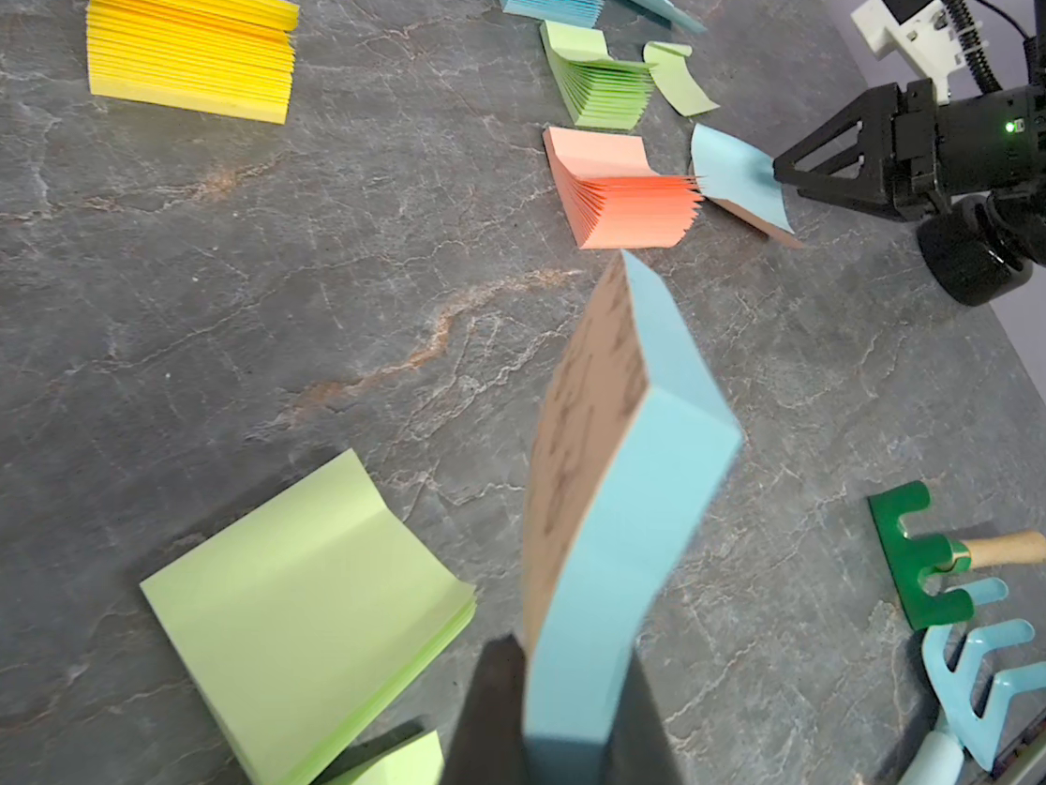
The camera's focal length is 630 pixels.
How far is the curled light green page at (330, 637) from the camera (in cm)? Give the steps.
Physical size: about 7.4 cm
Edge pixels: (249, 513), (379, 712)
Size in pixels = sqrt((379 - 249)^2 + (712 - 513)^2) = 238 px
Depth = focal length * physical size / size in pixels = 630 * 7.4 / 238 = 19.6 cm
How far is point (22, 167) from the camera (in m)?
0.24
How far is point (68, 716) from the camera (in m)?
0.18
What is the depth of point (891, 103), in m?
0.38
